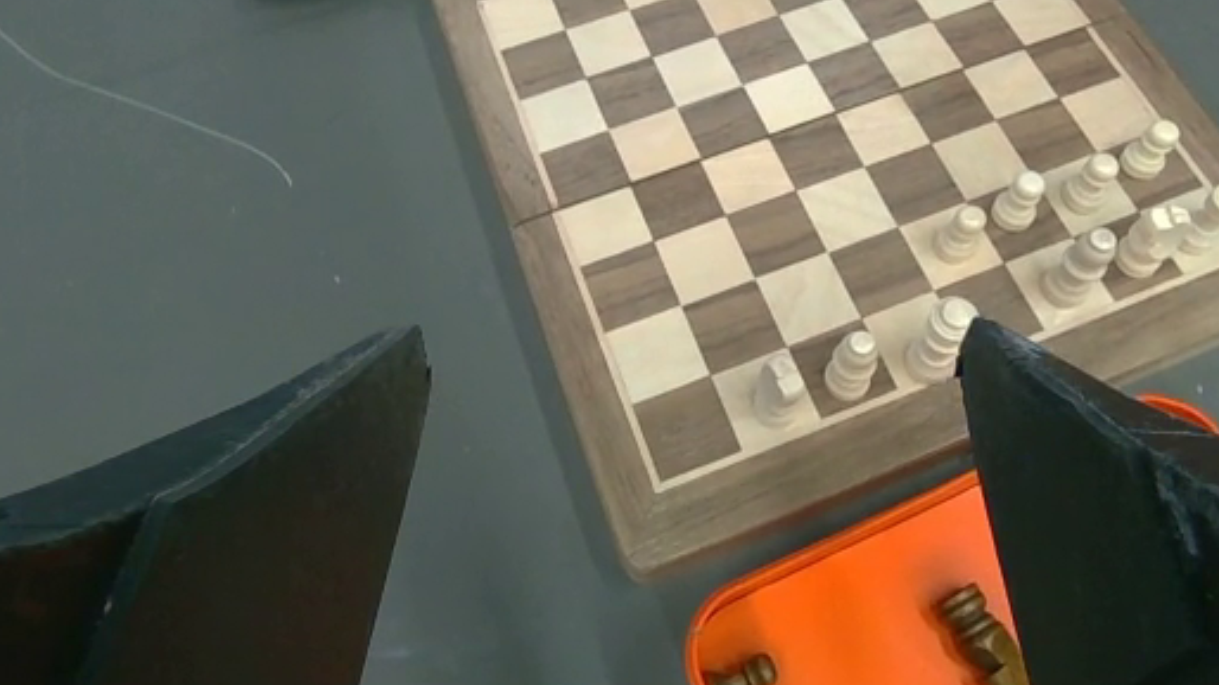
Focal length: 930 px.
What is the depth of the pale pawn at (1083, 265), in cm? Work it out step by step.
Physical size ≈ 3.4 cm
Edge pixels: (1049, 302), (1114, 233)
Size in the image = √((1114 - 1049)² + (302 - 233)²) = 95 px
Distance = focal length · physical size / size in the image = 930 · 3.4 / 95 = 33.3 cm
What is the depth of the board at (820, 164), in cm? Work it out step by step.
Physical size ≈ 28.7 cm
Edge pixels: (527, 283), (1143, 35)
Size in the image = √((1143 - 527)² + (283 - 35)²) = 664 px
Distance = focal length · physical size / size in the image = 930 · 28.7 / 664 = 40.2 cm
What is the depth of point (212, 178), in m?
0.42
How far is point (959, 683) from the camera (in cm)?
30.8
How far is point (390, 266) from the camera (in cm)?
39.4
